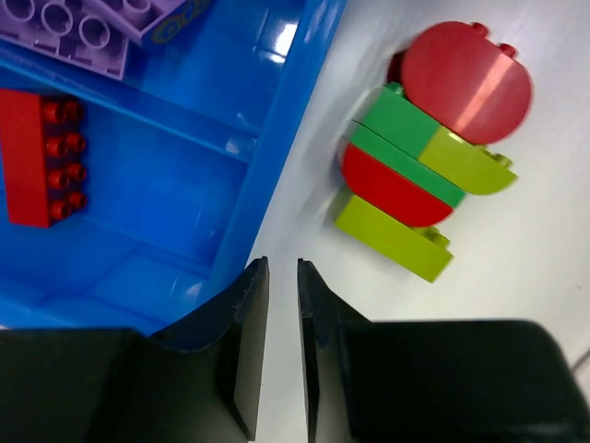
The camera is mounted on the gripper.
1. Quick one: depth of the spot at pixel (252, 100)? (in m) Format: JSON
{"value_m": 0.184}
2. between the spot at pixel (417, 125) and the spot at pixel (513, 304) which is further from camera
Format: JSON
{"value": "spot at pixel (513, 304)"}
3. When you look at this picture and think about how far things are from the camera, which would you say is nearer, the spot at pixel (548, 382) or the spot at pixel (330, 311)? Format: JSON
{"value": "spot at pixel (548, 382)"}
4. By how much does the camera's distance to the spot at pixel (359, 79) exceed its distance to the spot at pixel (418, 384)? (in m) Format: JSON
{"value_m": 0.155}
5. Checking: how far is the spot at pixel (513, 304) from the spot at pixel (359, 79)? (in m) Format: JSON
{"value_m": 0.170}
